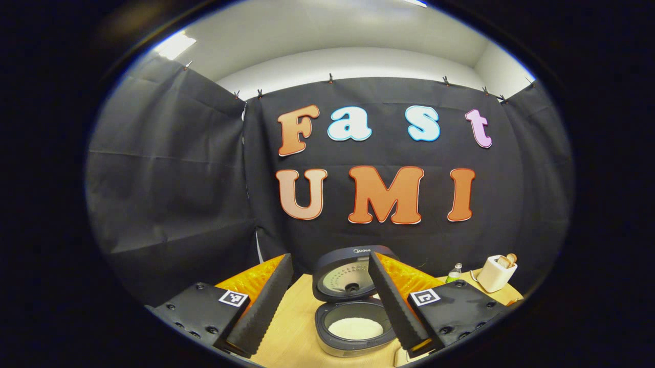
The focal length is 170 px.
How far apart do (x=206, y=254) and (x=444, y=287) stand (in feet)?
2.985

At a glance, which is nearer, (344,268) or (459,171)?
(344,268)

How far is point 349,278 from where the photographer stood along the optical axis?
1.217ft

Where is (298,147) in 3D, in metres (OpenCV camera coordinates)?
(-0.168, -0.246, 0.917)

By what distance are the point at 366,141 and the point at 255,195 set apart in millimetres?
788

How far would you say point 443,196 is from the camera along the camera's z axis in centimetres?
67.6

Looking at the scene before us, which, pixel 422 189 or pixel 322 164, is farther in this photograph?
pixel 322 164

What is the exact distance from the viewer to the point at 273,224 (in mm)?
1020

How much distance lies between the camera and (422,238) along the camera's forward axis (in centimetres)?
69.8

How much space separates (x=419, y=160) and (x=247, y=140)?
3.574 feet

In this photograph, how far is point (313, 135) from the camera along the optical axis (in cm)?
89.8

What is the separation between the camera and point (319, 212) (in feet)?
2.880

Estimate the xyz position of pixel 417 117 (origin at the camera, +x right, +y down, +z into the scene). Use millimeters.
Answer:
(488, -416, 723)

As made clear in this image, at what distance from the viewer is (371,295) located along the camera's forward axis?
385 millimetres

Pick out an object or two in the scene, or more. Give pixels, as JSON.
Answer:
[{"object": "rice cooker", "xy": [353, 342]}]

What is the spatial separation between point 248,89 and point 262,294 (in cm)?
156.9

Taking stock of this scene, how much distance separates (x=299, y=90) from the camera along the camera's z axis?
37.16 inches

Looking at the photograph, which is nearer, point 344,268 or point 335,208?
point 344,268
